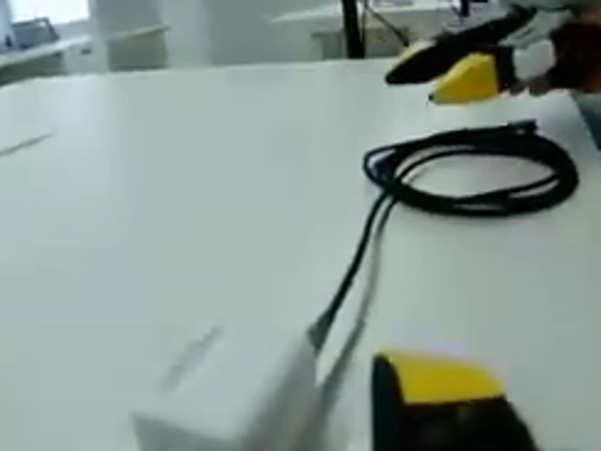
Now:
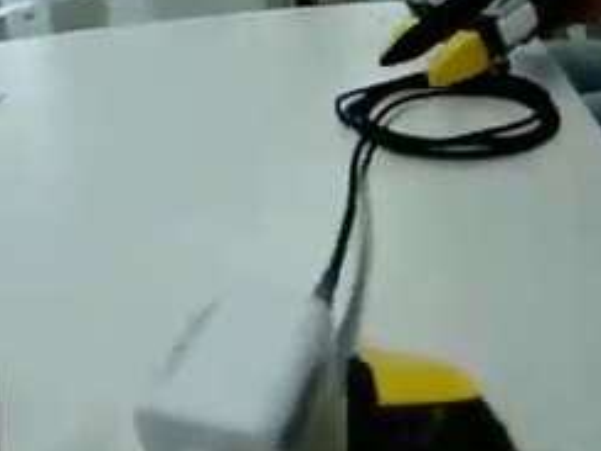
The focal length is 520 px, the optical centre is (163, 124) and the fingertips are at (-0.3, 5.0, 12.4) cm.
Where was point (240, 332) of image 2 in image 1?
[235, 353]
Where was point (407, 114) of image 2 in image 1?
[431, 172]
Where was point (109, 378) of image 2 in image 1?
[111, 395]
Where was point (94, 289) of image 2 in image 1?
[109, 317]
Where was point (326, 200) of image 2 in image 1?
[335, 250]
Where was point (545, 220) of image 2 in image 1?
[551, 275]
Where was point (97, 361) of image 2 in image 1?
[104, 378]
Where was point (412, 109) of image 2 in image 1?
[436, 168]
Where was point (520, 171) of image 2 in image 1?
[534, 229]
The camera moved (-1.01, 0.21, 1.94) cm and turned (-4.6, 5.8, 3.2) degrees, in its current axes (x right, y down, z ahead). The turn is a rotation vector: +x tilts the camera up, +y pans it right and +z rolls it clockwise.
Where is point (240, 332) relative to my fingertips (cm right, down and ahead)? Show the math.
Match in image 1: (235, 353)
Lens distortion: large, but it mostly cancels out here
Corrected for the turn = (235, 353) rotated by (4.6, -5.8, -3.2) degrees = (192, 300)
Shift in x = 192 - 240 = -48 px
Pixels from centre = 192 - 163 = 29 px
Depth = (focal length · move right - pixels from centre · move ahead) / shift = (520 · (-1.01) - 29 · 1.94) / (-48) = (-525.2 - 56.26) / (-48) = -581.46 / (-48) = 12.1 cm
Right of the camera ≈ 1.9 cm
Down from the camera ≈ 5.2 cm
Offset = (right, down, depth) - fingertips = (1.9, 5.2, 12.1) - (-0.3, 5.0, 12.4) = (2.2, 0.2, -0.3) cm
Between the fingers? maybe
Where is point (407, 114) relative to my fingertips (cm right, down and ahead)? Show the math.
Match in image 1: (431, 172)
Lens distortion: too large to triangulate
Depth by eye ≈ 31.2 cm
Right of the camera ≈ 15.9 cm
Down from the camera ≈ -0.6 cm
Offset = (right, down, depth) - fingertips = (15.9, -0.6, 31.2) - (-0.3, 5.0, 12.4) = (16.2, -5.6, 18.8) cm
Between the fingers? no
